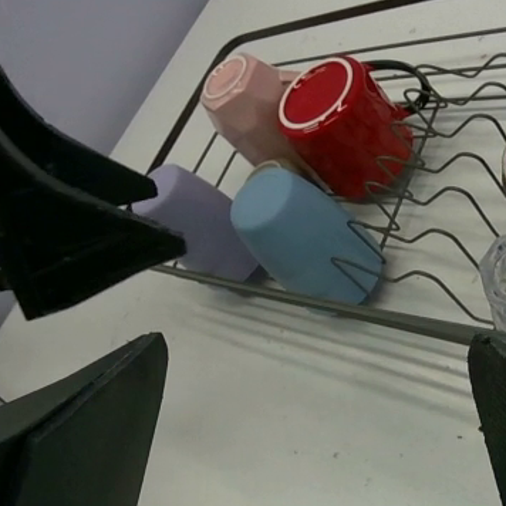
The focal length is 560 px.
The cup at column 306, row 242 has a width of 0.07 m.
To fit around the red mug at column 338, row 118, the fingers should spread 0.11 m.
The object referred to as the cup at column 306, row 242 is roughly 0.12 m long.
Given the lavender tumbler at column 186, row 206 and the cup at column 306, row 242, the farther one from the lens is the lavender tumbler.
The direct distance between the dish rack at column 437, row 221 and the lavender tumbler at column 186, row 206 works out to 0.20 m.
